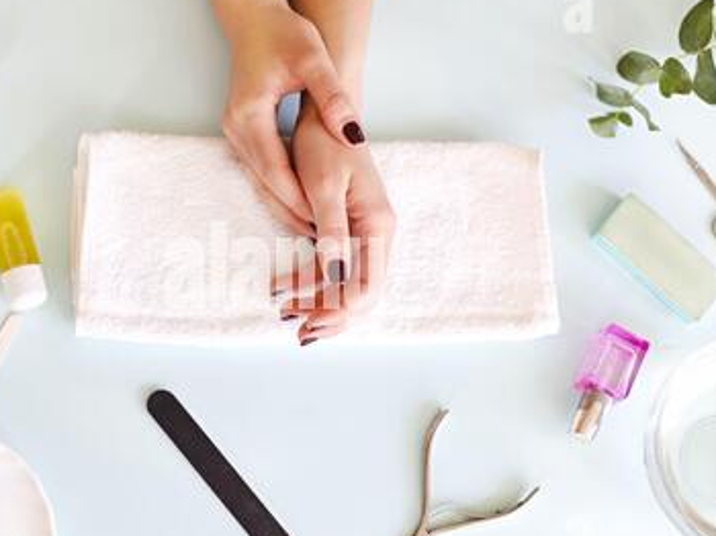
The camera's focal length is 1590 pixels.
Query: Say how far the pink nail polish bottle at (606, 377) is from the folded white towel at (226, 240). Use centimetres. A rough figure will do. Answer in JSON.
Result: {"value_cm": 29}
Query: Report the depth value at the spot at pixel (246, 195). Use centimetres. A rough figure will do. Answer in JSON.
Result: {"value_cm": 113}
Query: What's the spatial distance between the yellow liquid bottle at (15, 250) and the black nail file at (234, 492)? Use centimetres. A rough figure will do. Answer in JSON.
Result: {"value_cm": 23}
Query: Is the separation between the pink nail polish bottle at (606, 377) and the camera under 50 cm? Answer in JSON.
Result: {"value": false}
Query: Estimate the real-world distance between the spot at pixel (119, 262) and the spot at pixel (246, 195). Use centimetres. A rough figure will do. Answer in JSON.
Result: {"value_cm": 10}
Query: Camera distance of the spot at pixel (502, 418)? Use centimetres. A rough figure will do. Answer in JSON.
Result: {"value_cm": 114}
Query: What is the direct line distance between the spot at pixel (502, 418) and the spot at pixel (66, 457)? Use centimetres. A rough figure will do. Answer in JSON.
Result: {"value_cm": 31}
